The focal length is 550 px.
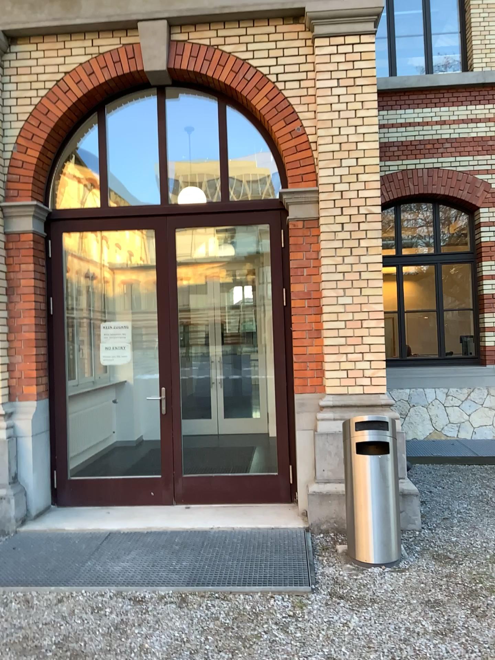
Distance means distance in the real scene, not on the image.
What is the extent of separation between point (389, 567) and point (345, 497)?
2.66ft

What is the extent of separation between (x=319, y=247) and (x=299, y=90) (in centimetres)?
143

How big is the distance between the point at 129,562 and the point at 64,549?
59 cm

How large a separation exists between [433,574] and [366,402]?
4.62ft

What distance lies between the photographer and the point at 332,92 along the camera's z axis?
4.75 metres

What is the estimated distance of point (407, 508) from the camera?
15.2ft

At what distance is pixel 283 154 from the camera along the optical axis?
495 centimetres

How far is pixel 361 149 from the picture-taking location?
473cm

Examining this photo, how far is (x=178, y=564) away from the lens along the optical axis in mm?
3830

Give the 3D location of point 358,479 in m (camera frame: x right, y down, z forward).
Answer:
(0.78, 1.10, 3.84)

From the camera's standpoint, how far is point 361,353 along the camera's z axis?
469cm

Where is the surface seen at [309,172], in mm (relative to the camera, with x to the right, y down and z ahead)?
(553, -1319, 4836)

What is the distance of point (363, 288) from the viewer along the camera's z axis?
4.70 m

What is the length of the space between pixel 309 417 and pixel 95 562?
2009 mm

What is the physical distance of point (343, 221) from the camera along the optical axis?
4723 mm

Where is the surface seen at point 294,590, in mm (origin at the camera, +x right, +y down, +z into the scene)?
(298, 1679, 3451)

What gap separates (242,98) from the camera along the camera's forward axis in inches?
196
